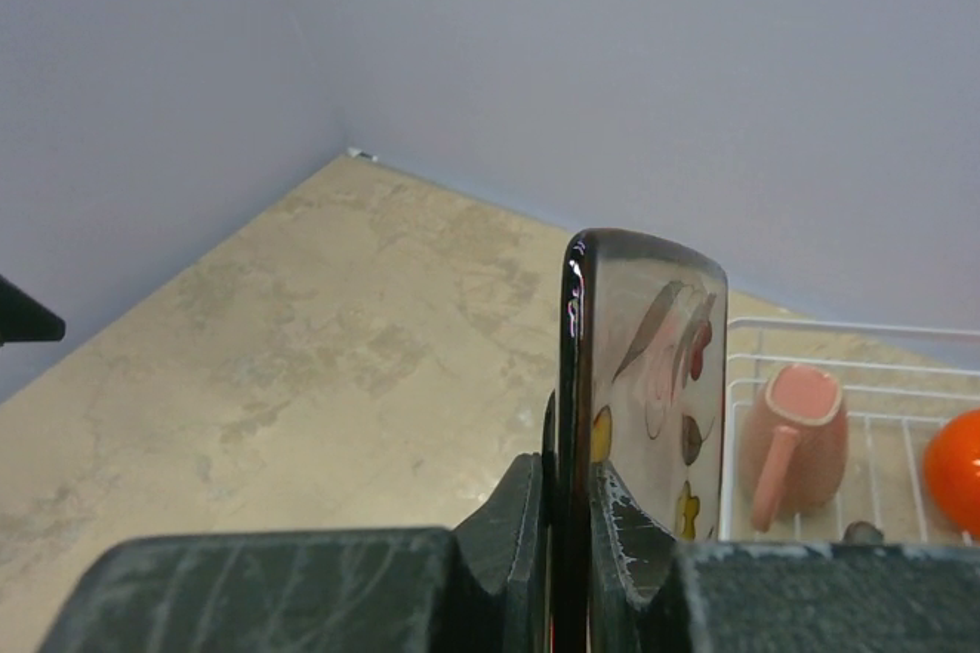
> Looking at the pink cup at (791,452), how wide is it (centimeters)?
Around 7.4 centimeters
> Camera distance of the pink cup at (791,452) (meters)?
Around 0.435 meters
